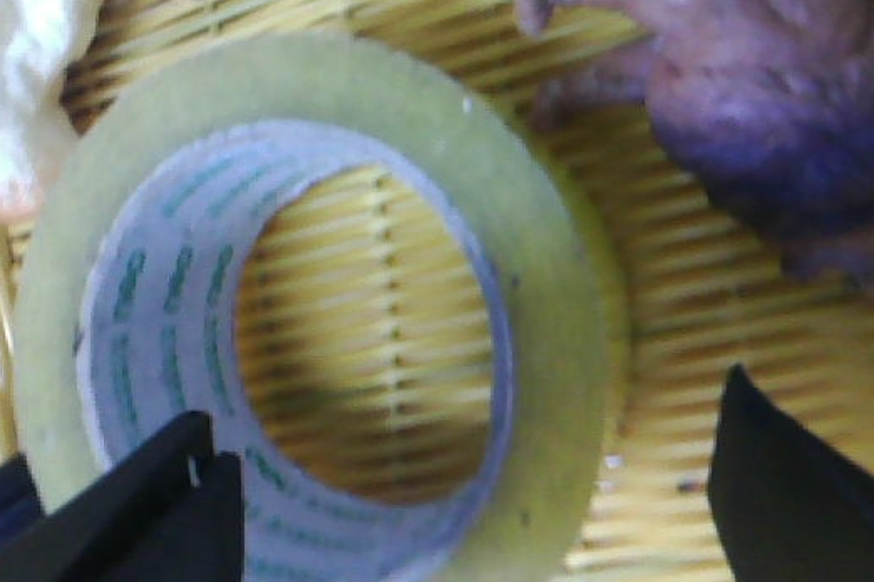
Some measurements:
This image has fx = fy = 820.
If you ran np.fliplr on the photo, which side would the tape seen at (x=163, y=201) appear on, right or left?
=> right
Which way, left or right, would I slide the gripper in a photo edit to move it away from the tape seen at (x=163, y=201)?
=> right
